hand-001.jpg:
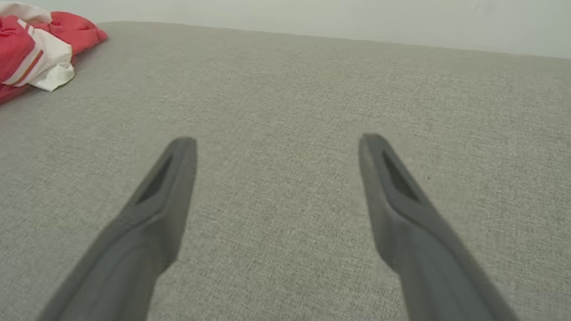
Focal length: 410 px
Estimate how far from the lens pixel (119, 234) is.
8.0 cm.
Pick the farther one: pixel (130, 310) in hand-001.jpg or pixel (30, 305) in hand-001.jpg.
Pixel (30, 305) in hand-001.jpg.
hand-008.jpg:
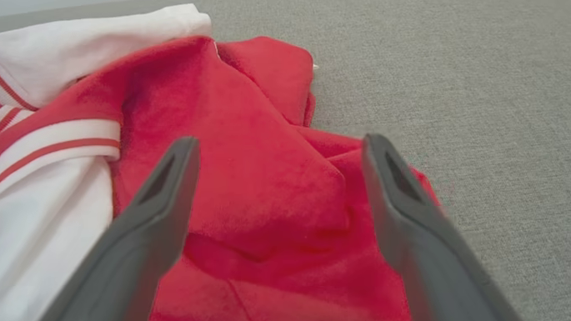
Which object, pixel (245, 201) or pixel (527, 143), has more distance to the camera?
Pixel (527, 143).
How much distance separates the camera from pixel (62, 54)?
20.2 cm.
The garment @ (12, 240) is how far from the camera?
17.9 cm.
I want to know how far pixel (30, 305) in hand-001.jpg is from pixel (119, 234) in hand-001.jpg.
18.2 cm.
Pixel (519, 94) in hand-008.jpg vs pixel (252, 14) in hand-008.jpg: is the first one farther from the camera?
No.
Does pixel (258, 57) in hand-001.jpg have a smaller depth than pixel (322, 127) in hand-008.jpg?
No.
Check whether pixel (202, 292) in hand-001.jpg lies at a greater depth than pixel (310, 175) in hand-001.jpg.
No.
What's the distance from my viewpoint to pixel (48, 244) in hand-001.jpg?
24.5 cm.
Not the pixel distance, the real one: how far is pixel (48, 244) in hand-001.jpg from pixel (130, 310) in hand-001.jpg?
20.7 cm.
